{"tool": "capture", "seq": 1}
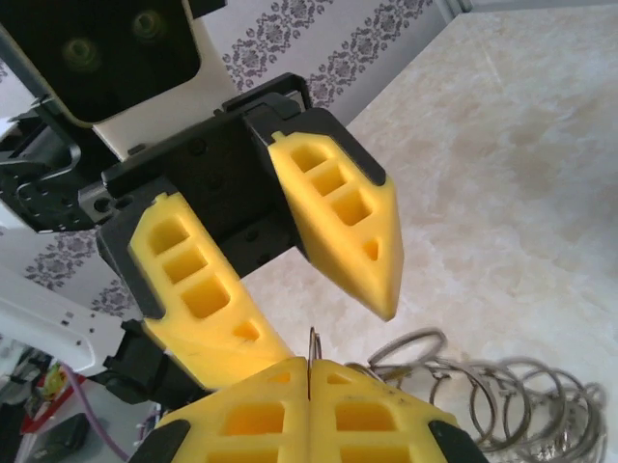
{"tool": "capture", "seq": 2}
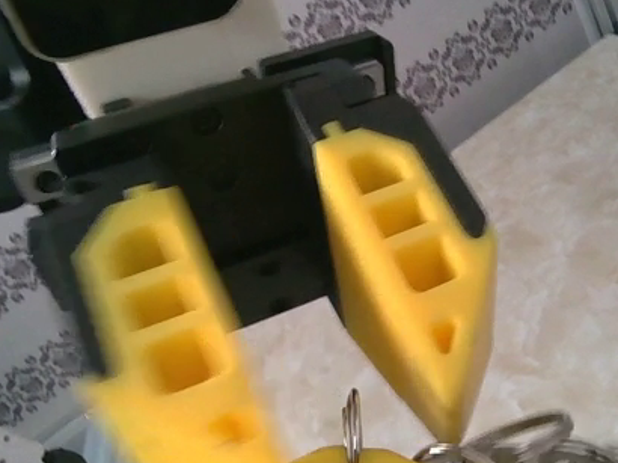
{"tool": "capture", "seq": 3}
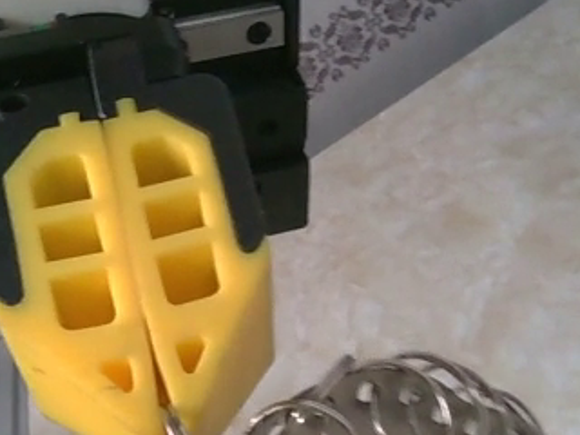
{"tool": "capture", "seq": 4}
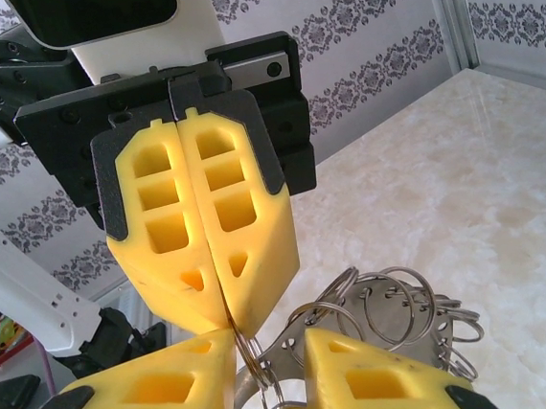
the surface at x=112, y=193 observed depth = 11 cm
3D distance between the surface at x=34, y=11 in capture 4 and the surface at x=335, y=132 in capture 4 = 72 cm
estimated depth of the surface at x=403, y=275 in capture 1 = 42 cm
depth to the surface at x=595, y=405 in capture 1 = 25 cm
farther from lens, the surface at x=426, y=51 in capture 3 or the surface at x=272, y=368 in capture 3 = the surface at x=426, y=51 in capture 3
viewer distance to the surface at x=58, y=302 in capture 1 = 42 cm
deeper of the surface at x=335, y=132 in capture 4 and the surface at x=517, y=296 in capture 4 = the surface at x=335, y=132 in capture 4
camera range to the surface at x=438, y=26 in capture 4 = 73 cm
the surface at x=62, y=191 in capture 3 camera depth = 13 cm
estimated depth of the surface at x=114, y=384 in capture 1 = 45 cm
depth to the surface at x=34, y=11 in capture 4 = 10 cm
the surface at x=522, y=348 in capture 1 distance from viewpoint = 30 cm
